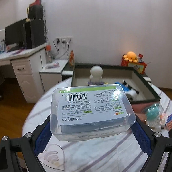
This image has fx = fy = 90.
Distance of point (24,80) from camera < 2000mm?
yep
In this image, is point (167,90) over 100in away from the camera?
nope
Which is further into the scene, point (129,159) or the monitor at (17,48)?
The monitor at (17,48) is further away.
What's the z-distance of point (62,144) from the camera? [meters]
Around 0.181m.
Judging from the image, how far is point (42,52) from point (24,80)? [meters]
Straight line: 0.435m.
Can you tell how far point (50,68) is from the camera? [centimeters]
I'd estimate 114.3cm.
